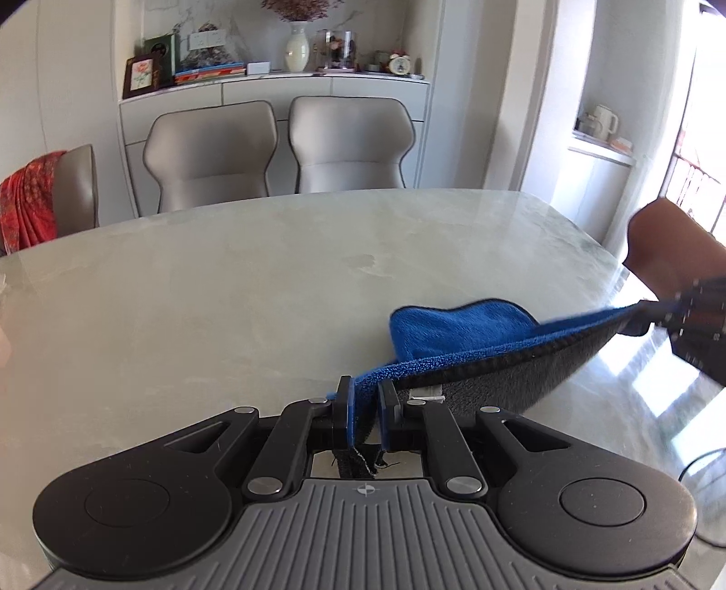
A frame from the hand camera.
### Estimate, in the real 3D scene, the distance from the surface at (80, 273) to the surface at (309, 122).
~34.2 inches

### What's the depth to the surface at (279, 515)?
~2.0 inches

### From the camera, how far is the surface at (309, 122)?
~39.8 inches

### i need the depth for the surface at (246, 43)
~43.4 inches

